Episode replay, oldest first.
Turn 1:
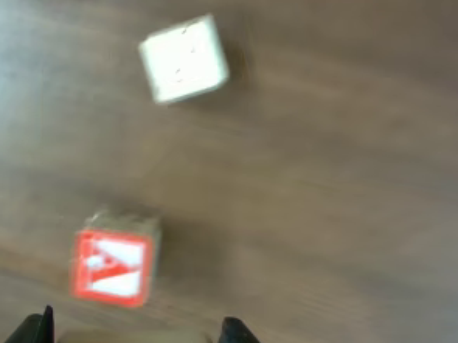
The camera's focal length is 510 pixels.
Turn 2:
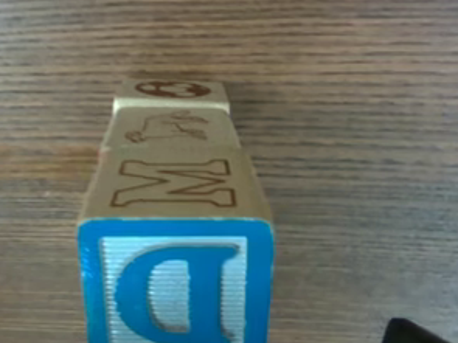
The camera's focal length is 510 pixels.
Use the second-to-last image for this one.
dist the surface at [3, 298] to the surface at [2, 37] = 14.7 centimeters
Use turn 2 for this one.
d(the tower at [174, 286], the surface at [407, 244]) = 12.8 centimeters
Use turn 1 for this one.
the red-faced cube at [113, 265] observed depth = 20.9 centimeters
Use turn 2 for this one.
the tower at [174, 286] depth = 8.1 centimeters
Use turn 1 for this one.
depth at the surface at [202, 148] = 26.5 centimeters
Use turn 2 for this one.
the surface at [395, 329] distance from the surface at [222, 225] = 4.1 centimeters
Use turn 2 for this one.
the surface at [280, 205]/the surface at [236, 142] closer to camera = the surface at [236, 142]
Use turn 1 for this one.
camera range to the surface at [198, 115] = 26.3 centimeters
